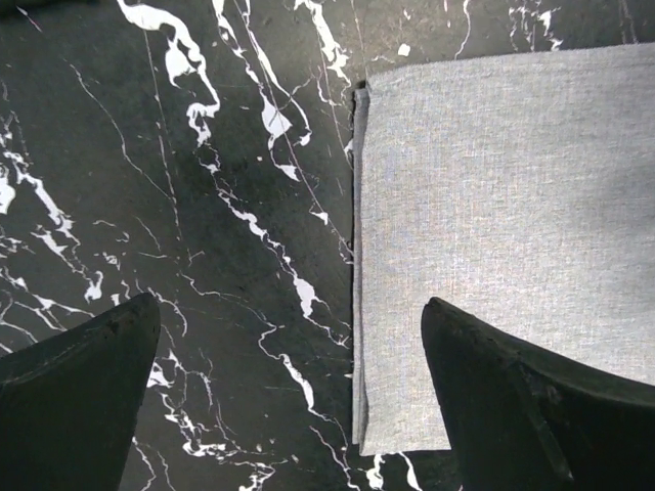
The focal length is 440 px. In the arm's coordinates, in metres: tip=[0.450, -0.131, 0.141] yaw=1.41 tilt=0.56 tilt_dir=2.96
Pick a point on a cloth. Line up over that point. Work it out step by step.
Cloth: at (547, 161)
Going straight down, the gripper lands at: (289, 213)
Error right in the image: about 0.149 m
Error up in the image: about 0.033 m
Image right, in the arm's axes = (cos(yaw), sin(yaw)) = (cos(1.41), sin(1.41)) = (0.160, 0.987)
Image up, in the arm's axes = (-sin(yaw), cos(yaw)) = (-0.987, 0.160)
Move = error right * image right + error up * image up = 0.149 * (0.160, 0.987) + 0.033 * (-0.987, 0.160) = (-0.009, 0.152) m
Target = tip + move = (0.450, -0.131) + (-0.009, 0.152) = (0.441, 0.021) m
Length of the move = sqrt((-0.009)^2 + 0.152^2) = 0.152 m
Already lined up (within 0.02 m)? 0.152 >= 0.02, so no
